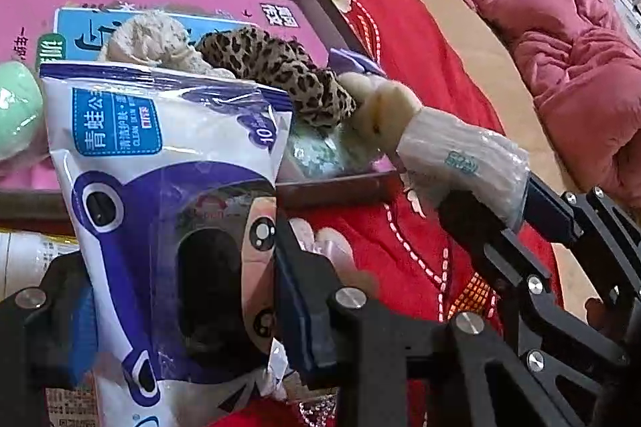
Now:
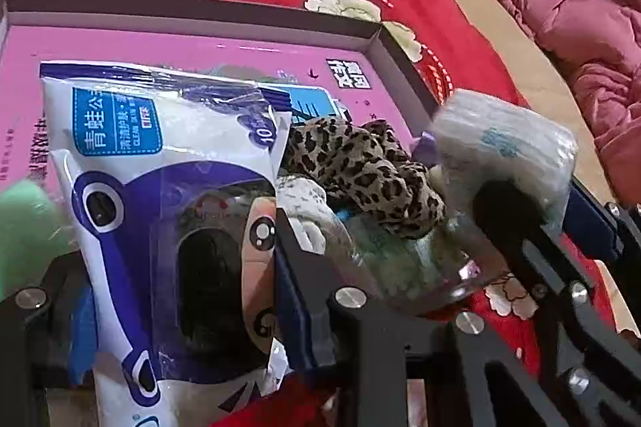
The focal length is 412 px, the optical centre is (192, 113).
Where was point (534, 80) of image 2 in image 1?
[470, 41]
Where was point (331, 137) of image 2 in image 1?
[252, 42]
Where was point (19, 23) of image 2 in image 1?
out of view
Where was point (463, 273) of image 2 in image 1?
[377, 165]
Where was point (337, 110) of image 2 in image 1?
hidden
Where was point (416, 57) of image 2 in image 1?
[346, 8]
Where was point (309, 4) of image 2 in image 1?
out of view
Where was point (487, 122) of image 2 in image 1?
moved
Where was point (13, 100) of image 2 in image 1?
out of view
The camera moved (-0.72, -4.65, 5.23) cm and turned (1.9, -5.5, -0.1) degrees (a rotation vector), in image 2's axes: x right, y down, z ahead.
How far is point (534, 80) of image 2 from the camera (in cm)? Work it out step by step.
In image 1: (470, 41)
Lens distortion: too large to triangulate
Estimated depth ≈ 45.0 cm
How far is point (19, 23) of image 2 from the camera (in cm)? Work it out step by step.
In image 1: out of view, so can't triangulate
Estimated depth ≈ 26.4 cm
